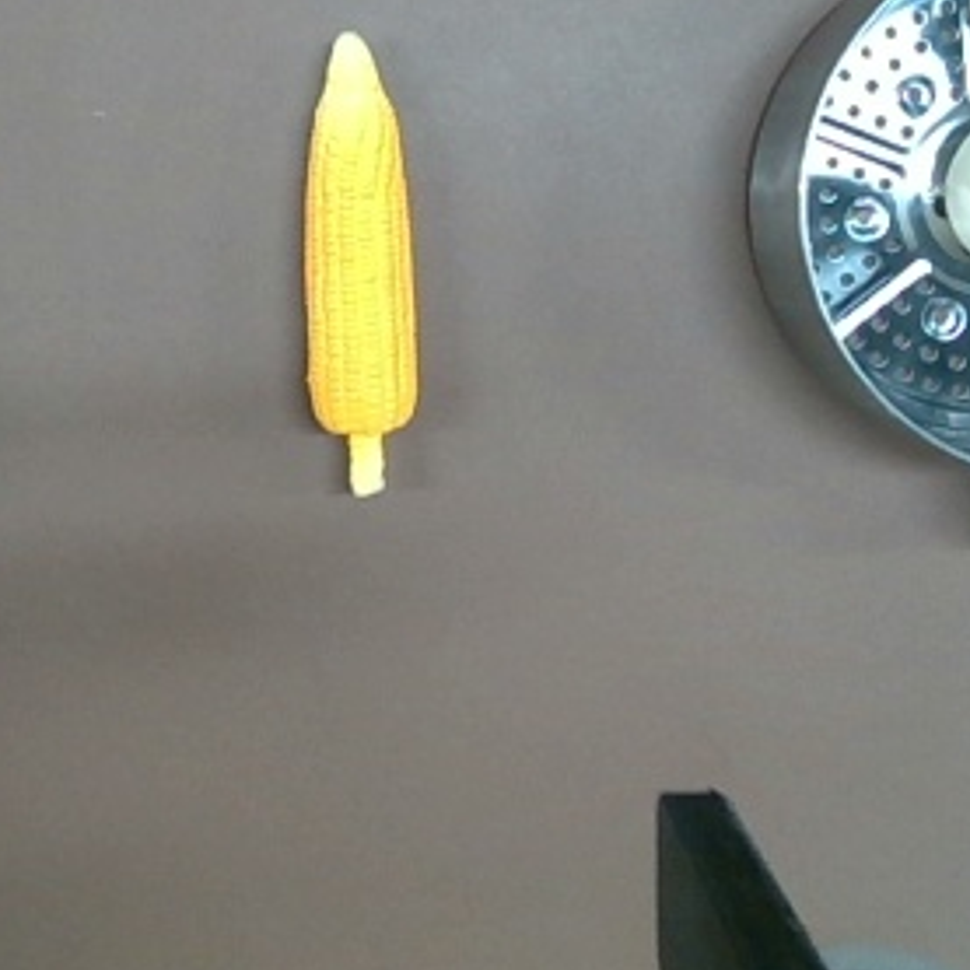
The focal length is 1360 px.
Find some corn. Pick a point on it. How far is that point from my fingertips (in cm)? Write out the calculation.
Where the fingertips would meet: at (262, 817), depth: about 16.4 cm
Corn: at (362, 372), depth: about 59.3 cm
Forward = object depth - fingertip depth = 59.3 - 16.4 = 42.9 cm
Right of the fingertips: about 1.5 cm
Down from the fingertips: about -3.8 cm
Total distance = sqrt(forward^2 + right^2 + down^2) = sqrt(42.9^2 + 1.5^2 + (-3.8)^2) = 43.1 cm
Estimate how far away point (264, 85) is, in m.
0.624
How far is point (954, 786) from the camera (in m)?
0.649
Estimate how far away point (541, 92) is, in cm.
62.3
